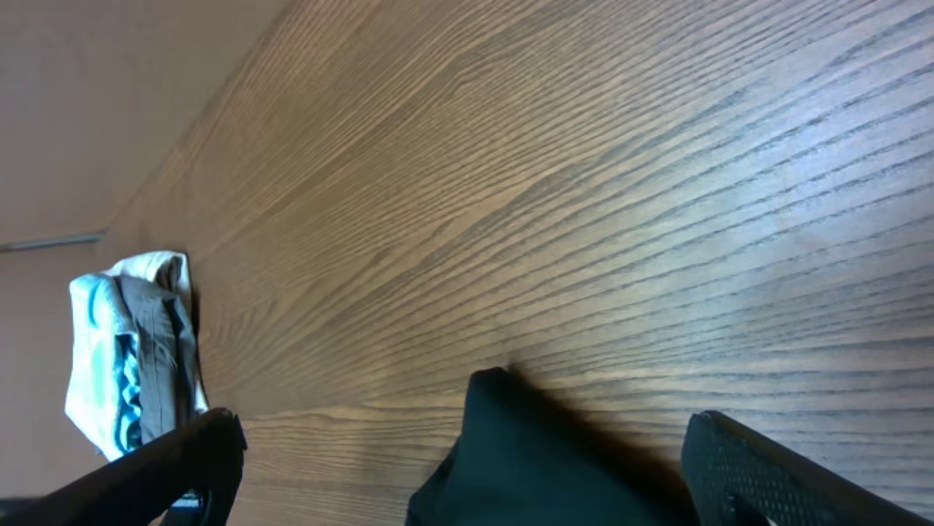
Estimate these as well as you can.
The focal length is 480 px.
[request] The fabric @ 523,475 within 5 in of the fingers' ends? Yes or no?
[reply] no
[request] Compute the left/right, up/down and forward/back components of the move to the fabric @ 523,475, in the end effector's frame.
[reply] 1.4 in right; 6.3 in down; 5.1 in forward
